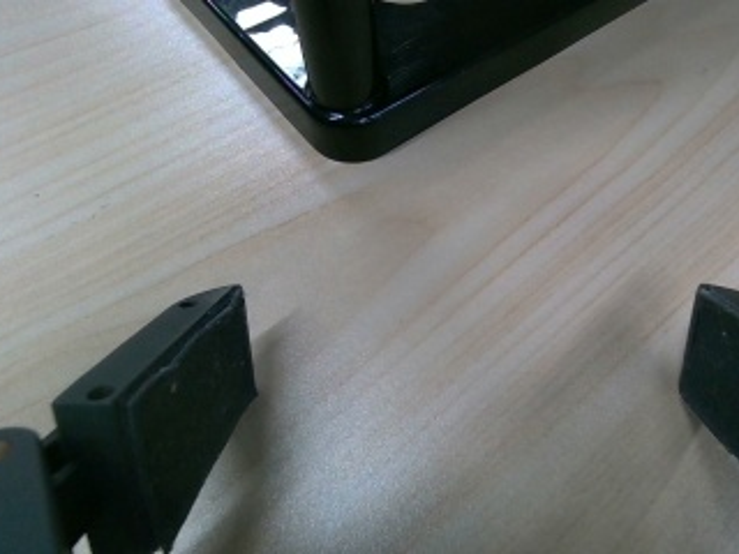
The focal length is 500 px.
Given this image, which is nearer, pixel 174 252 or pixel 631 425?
pixel 631 425

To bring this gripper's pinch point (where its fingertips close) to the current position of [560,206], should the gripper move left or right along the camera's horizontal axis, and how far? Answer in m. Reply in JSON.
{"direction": "right", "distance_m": 0.025}

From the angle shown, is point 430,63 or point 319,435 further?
point 430,63

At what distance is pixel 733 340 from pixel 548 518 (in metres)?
0.044

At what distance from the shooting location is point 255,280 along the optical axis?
0.114m

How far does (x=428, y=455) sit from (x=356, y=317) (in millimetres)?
32

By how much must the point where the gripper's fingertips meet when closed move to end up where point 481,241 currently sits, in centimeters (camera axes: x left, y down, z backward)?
(-0.5, -1.6, -0.2)

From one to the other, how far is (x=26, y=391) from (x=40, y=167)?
59mm

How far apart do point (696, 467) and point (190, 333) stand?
9.2 centimetres

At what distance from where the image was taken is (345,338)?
106 mm

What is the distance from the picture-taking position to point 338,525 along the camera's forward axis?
9.0cm

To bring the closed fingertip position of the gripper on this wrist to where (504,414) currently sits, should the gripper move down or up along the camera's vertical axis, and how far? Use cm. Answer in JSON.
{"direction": "down", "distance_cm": 1.9}

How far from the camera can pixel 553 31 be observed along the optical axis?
0.133 meters

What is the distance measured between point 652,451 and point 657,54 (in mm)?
114

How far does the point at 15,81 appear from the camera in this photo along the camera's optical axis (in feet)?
0.486

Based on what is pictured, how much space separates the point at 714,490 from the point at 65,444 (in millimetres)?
103

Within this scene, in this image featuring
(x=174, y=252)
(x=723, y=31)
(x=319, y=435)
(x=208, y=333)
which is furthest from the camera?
(x=723, y=31)

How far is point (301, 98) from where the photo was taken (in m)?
0.121

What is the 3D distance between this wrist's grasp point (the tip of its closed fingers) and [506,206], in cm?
2.8

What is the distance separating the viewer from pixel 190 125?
0.446ft

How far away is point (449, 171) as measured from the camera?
0.123m

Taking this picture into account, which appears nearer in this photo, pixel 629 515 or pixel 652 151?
pixel 629 515

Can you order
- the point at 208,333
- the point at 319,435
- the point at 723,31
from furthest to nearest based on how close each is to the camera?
1. the point at 723,31
2. the point at 319,435
3. the point at 208,333

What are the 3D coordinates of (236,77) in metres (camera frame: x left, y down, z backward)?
(0.037, -0.056, -0.143)

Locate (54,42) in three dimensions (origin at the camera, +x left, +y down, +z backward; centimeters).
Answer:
(9.1, -6.8, -15.5)

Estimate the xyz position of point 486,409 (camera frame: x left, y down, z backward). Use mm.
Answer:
(-23, 26, -96)

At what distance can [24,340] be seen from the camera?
112mm
